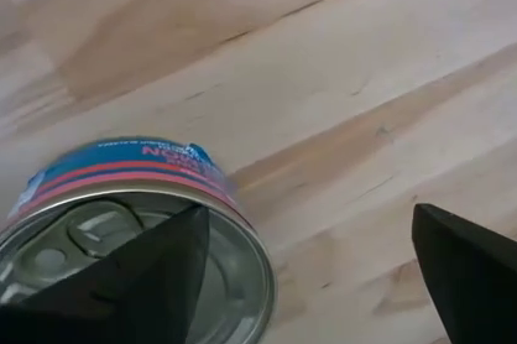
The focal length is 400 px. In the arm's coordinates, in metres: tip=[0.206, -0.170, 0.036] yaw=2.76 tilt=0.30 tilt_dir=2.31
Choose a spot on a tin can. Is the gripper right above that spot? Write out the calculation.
Tin can: at (132, 172)
Going straight down, the gripper lands at: (269, 141)
Error right in the image ≈ -0.046 m
Error up in the image ≈ 0.013 m (as if seen from straight overhead; perspective puts the point's pixel below the landing spot)
Image right, in the arm's axes = (cos(yaw), sin(yaw)) = (cos(2.76), sin(2.76)) = (-0.928, 0.372)
Image up, in the arm's axes = (-sin(yaw), cos(yaw)) = (-0.372, -0.928)
Move = error right · image right + error up · image up = -0.046 · (-0.928, 0.372) + 0.013 · (-0.372, -0.928) = (0.038, -0.029) m
Target = tip + move = (0.206, -0.170) + (0.038, -0.029) = (0.244, -0.199) m
Length of the move = √(0.038² + (-0.029)²) = 0.048 m
Lined up (within 0.02 m)? 0.048 ≥ 0.02, so no
